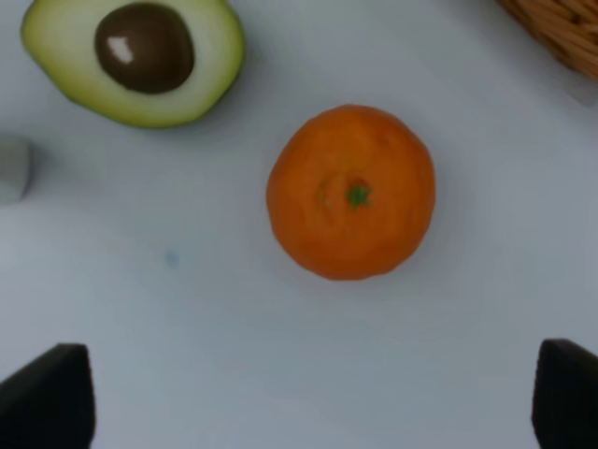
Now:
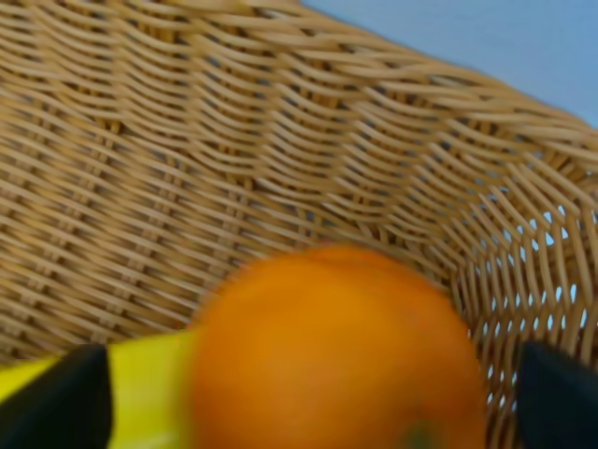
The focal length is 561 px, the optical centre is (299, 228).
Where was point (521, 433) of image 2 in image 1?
on the gripper
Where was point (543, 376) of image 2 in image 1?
on the gripper
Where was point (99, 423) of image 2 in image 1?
on the gripper
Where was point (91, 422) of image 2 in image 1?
on the gripper
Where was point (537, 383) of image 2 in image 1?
on the gripper
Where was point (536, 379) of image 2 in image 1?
on the gripper
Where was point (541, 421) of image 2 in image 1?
on the gripper
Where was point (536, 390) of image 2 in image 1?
on the gripper
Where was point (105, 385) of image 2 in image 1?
on the gripper
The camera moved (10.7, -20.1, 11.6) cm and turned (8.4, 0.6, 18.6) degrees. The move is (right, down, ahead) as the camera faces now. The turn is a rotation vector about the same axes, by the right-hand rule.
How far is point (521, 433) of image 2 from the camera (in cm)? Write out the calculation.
In image 1: it moves with the camera, so can't triangulate
Depth ≈ 11.8 cm
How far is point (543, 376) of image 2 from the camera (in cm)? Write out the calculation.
In image 1: it moves with the camera, so can't triangulate
Depth ≈ 10.7 cm
